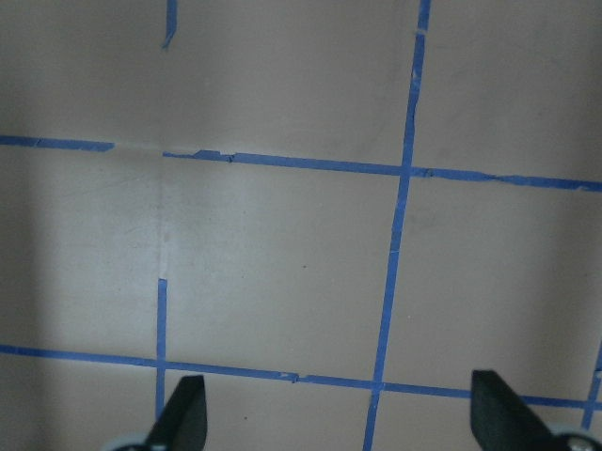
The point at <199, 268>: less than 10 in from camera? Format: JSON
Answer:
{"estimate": false}
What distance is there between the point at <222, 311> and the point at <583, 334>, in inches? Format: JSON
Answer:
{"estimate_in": 15}
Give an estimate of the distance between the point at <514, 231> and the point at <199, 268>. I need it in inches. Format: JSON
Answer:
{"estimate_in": 13}
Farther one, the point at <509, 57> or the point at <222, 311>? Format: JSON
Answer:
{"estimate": "point at <222, 311>"}
